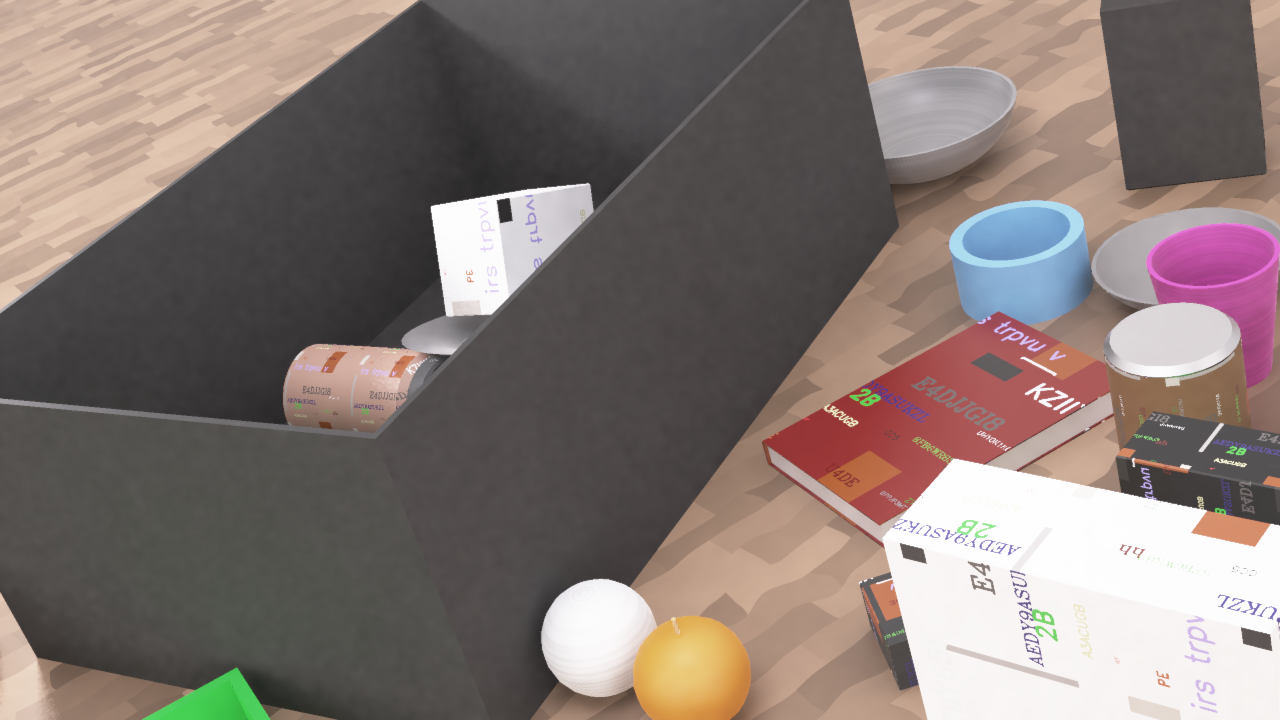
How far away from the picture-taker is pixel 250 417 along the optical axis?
1395 millimetres

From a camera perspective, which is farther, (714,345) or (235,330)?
(235,330)

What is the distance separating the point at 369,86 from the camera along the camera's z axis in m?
1.49

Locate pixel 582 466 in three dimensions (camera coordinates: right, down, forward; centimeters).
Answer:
(-3.4, 6.3, 107.8)

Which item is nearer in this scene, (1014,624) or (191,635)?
(1014,624)

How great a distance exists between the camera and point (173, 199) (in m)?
1.32

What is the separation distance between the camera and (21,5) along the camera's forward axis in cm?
285.5

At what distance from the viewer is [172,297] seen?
52.06 inches

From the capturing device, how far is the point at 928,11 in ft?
5.95

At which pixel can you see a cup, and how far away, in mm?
[1223,264], 1153 mm

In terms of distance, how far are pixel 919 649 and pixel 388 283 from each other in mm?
846

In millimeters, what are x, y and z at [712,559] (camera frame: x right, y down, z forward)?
(45, 125, 1130)

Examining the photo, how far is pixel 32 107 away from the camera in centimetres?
236.2

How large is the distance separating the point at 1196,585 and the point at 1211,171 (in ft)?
2.51

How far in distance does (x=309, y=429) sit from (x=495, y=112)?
0.68 m

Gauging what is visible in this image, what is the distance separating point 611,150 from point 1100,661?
906 millimetres

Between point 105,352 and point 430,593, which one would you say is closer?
point 430,593

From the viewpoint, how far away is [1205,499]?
2.624 feet
